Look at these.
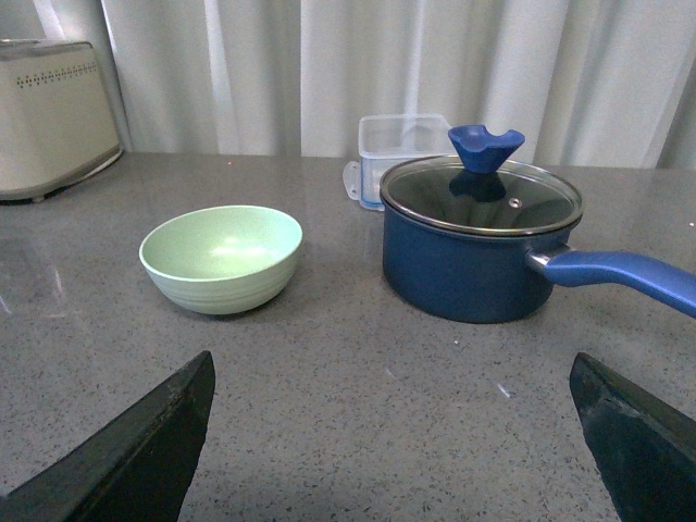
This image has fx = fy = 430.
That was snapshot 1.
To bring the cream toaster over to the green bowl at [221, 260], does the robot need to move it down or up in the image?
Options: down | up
down
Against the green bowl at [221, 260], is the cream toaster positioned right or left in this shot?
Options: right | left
left
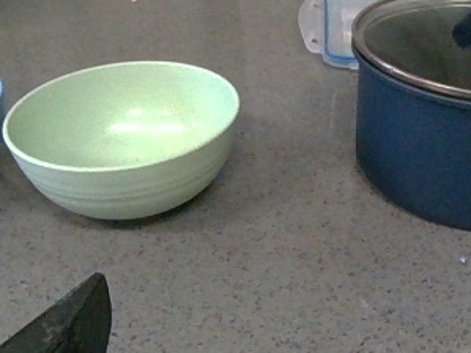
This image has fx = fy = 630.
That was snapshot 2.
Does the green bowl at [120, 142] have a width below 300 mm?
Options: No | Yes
Yes
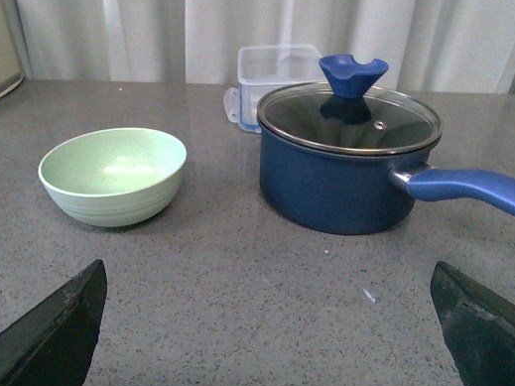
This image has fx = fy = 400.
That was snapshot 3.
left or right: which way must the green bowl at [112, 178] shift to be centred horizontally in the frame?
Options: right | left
right
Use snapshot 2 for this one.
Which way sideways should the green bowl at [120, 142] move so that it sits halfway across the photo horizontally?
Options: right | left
right
